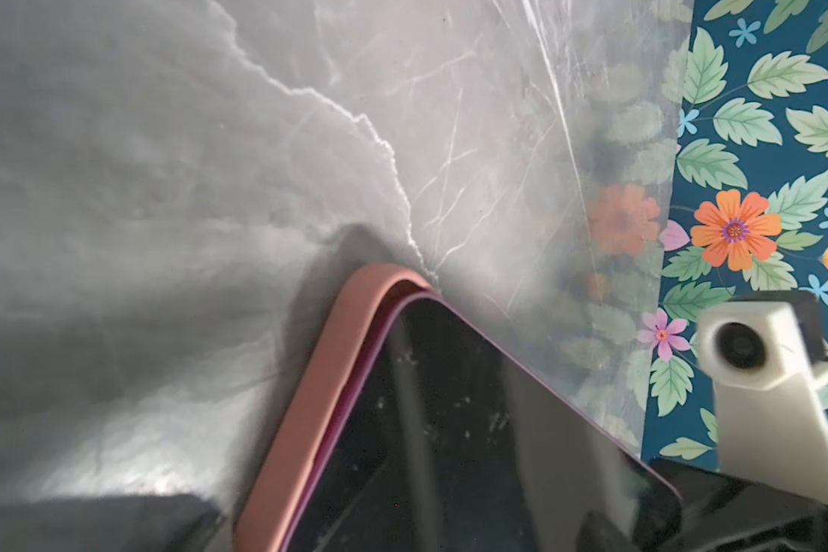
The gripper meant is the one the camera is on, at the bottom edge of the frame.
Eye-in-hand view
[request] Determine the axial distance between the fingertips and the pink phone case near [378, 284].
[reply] ~3.9 centimeters
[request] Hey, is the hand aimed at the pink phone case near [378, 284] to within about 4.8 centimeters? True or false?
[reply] true
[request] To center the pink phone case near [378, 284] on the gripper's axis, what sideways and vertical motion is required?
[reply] 0.6 centimeters left, 3.0 centimeters up
